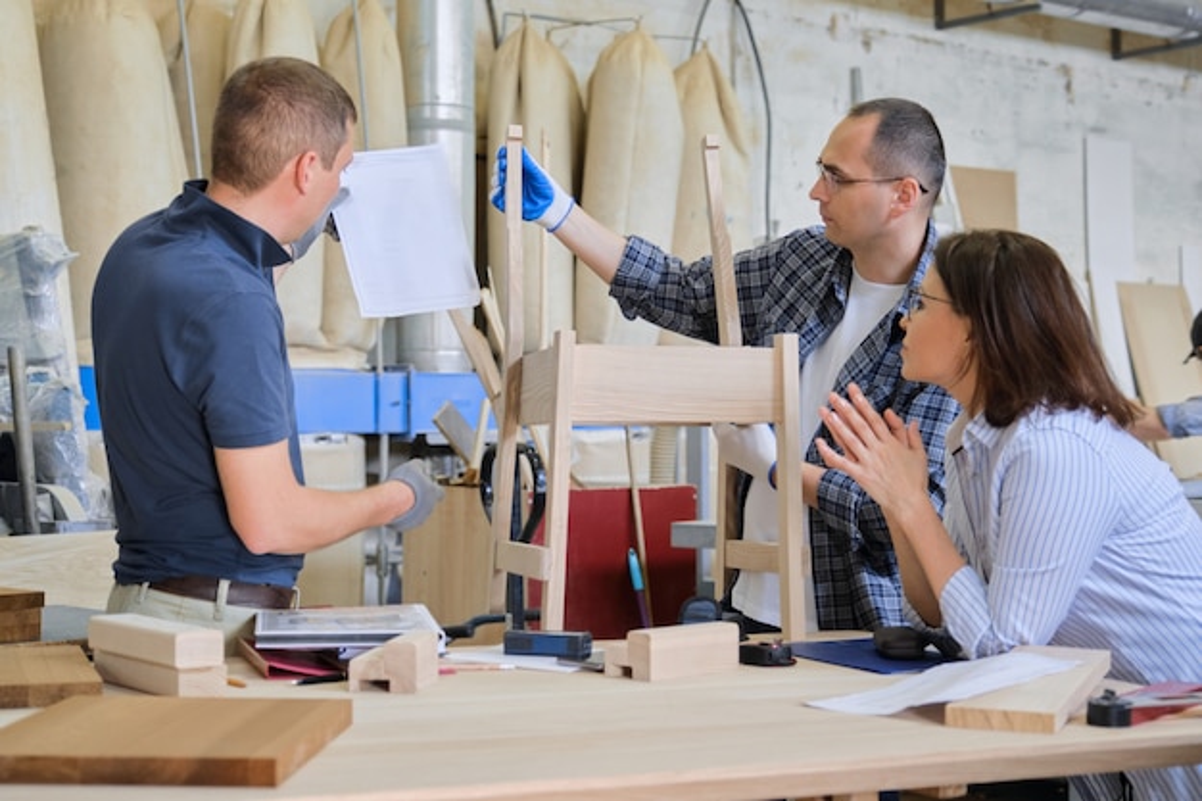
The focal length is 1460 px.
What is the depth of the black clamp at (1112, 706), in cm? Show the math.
Opposite edges: (1086, 708), (1132, 708)
Real size ≈ 4.8 cm
Size in the image = 1132 - 1086 = 46 px
Depth = focal length · real size / size in the image = 1460 · 4.8 / 46 = 152.3 cm
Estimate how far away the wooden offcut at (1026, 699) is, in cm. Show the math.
Opposite edges: (944, 723), (1110, 655)
Real size ≈ 18.1 cm
Size in the image = √((1110 - 944)² + (723 - 655)²) = 179 px
Depth = focal length · real size / size in the image = 1460 · 18.1 / 179 = 147.6 cm
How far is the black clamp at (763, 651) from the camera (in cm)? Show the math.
Opposite edges: (739, 653), (793, 653)
Real size ≈ 7.0 cm
Size in the image = 793 - 739 = 54 px
Depth = focal length · real size / size in the image = 1460 · 7.0 / 54 = 189.3 cm
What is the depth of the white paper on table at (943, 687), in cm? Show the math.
Opposite edges: (814, 708), (1063, 658)
Real size ≈ 27.5 cm
Size in the image = √((1063 - 814)² + (708 - 658)²) = 254 px
Depth = focal length · real size / size in the image = 1460 · 27.5 / 254 = 158.1 cm
